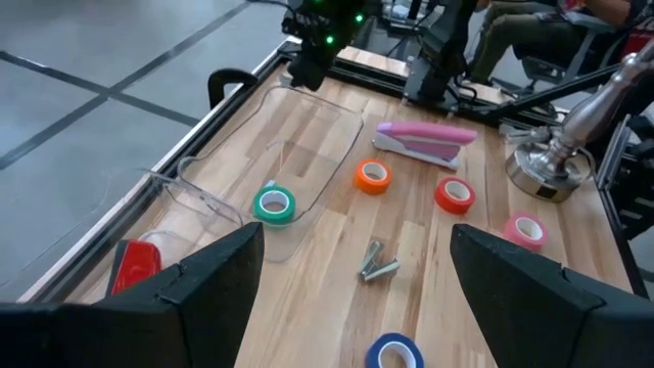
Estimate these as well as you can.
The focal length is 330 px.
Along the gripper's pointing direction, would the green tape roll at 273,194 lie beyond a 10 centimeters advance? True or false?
true
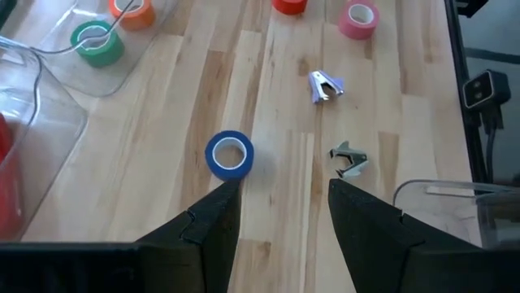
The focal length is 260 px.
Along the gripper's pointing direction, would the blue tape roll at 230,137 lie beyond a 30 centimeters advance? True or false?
false
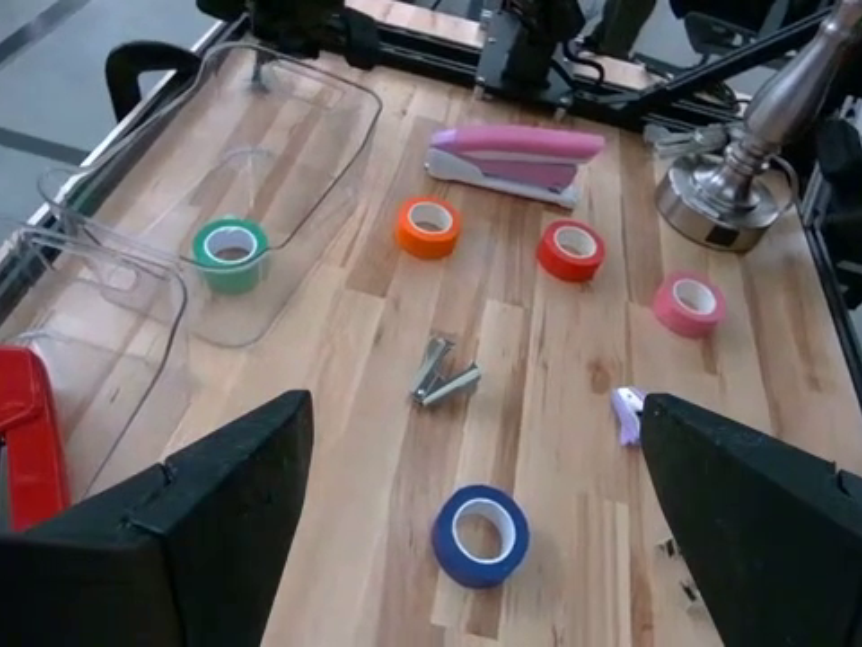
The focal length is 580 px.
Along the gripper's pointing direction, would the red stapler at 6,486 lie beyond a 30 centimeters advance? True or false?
false
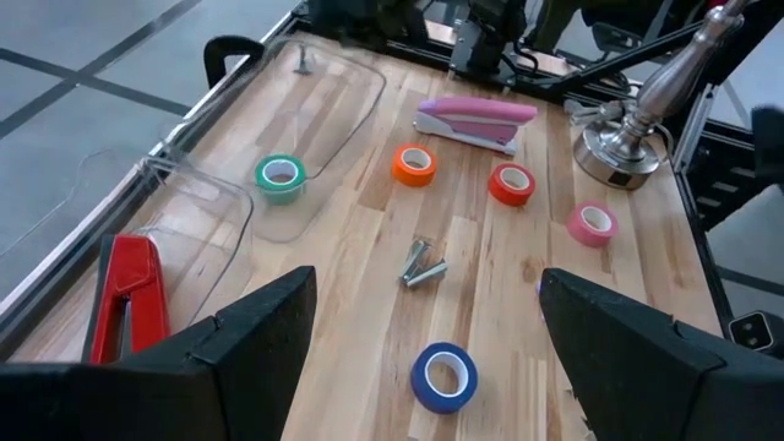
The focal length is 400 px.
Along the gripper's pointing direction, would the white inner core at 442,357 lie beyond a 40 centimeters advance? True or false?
false
